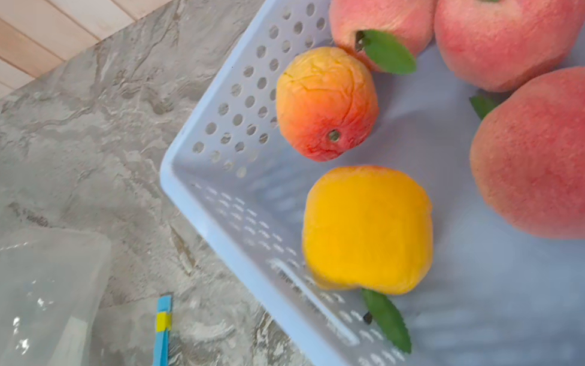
Please tell me the depth of pixel (x=543, y=281) as seen from the camera.
Answer:
Its depth is about 20.7 cm.
Please tell me the depth of pixel (x=249, y=359) as seen from the camera.
Answer:
Its depth is about 29.3 cm.
Please tell me the depth of pixel (x=190, y=257) as seen from the camera.
Answer:
Its depth is about 35.1 cm.
